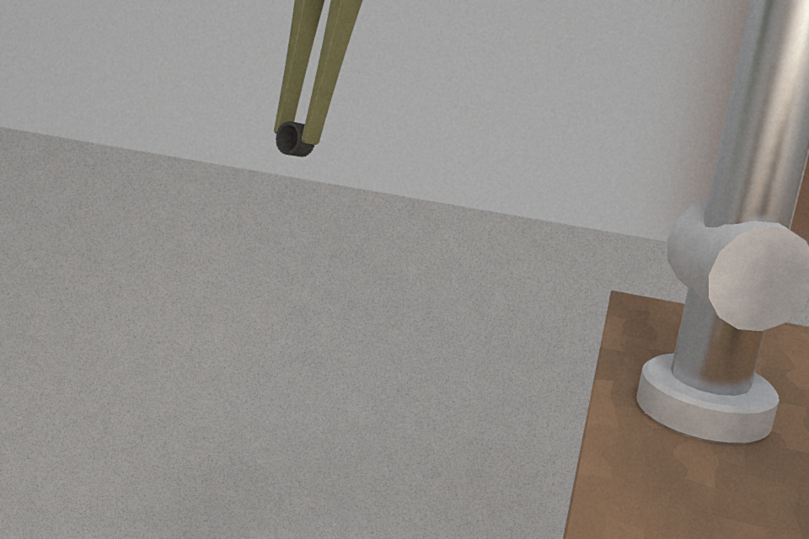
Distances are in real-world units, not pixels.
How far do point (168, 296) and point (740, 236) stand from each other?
277.7cm

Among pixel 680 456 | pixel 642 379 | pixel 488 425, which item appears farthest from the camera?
pixel 488 425

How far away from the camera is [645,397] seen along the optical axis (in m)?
0.83

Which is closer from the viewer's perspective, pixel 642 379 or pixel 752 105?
pixel 752 105

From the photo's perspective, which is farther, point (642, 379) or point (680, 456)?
point (642, 379)

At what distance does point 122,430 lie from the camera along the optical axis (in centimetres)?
239.2

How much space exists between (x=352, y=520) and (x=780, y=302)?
1.53 m

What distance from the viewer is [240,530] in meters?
2.05

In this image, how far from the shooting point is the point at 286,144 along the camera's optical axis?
741 millimetres

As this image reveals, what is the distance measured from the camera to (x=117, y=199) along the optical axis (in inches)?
173.03

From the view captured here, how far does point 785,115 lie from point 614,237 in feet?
13.39

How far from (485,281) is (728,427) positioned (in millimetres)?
3062

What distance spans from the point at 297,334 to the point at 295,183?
6.854 feet

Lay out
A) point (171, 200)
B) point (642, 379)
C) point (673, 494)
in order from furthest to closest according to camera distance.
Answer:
point (171, 200)
point (642, 379)
point (673, 494)

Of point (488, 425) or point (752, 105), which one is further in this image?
point (488, 425)

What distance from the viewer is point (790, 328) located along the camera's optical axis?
1.09 meters

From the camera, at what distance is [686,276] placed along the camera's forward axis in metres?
0.80

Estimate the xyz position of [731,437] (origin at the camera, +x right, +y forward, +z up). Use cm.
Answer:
(26.8, 78.5, -13.8)

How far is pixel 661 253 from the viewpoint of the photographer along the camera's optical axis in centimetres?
453.8

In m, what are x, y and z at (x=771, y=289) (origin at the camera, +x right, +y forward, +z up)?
(0.291, 0.756, -0.016)

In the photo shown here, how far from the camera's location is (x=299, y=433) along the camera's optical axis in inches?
97.65

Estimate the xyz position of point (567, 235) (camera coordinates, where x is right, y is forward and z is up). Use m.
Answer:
(0.797, 4.670, 0.167)

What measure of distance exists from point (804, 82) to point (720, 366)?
0.776 feet
